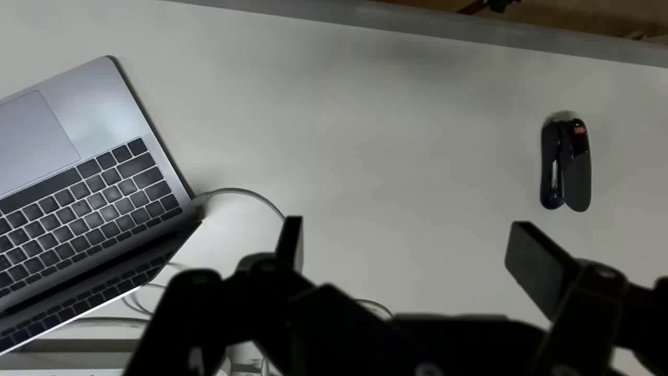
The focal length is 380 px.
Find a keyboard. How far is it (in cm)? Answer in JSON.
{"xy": [107, 199], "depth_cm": 45.5}
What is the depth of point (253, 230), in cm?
50.3
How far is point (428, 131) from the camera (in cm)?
51.9
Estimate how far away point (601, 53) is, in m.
0.54
